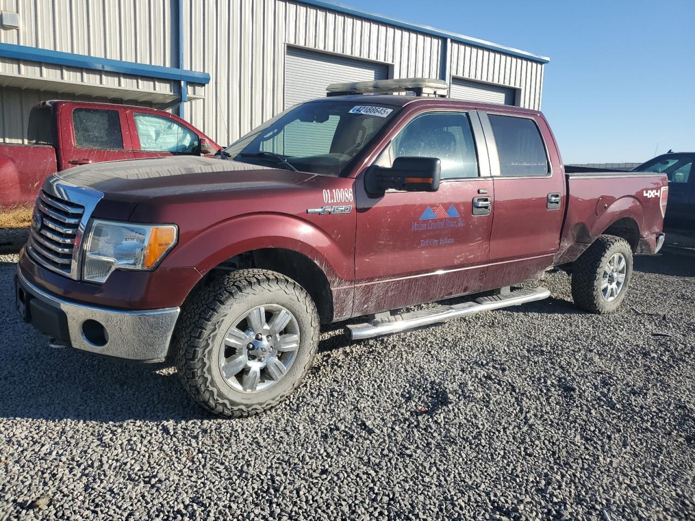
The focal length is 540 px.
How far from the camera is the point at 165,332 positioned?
2812 millimetres

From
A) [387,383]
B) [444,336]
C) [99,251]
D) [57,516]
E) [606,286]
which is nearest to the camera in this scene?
[57,516]

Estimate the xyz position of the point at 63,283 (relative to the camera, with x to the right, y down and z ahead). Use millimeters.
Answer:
(-1486, 121, 2854)

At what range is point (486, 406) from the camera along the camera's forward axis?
3.33 m

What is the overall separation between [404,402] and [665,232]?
24.9 ft

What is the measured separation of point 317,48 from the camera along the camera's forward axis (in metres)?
14.0

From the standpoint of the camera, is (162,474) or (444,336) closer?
(162,474)

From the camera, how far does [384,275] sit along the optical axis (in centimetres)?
371

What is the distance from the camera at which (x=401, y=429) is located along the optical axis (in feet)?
9.84

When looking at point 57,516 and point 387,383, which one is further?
point 387,383

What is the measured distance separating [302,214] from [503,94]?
58.3 feet

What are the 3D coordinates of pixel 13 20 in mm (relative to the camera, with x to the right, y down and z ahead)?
(-6229, -4475, 10172)

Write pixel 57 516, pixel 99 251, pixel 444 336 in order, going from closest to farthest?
pixel 57 516, pixel 99 251, pixel 444 336

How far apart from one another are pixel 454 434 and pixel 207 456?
4.27 ft

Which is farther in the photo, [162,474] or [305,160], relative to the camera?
[305,160]

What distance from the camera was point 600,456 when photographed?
282 cm

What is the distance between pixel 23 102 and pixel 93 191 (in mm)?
10323

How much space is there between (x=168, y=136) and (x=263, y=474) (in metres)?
6.39

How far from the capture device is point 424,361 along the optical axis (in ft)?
13.1

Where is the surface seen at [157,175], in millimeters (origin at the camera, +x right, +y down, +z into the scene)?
(-1116, -503, 3203)

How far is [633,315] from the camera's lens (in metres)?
5.57

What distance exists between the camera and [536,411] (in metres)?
3.29

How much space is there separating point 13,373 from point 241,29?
11.4 m
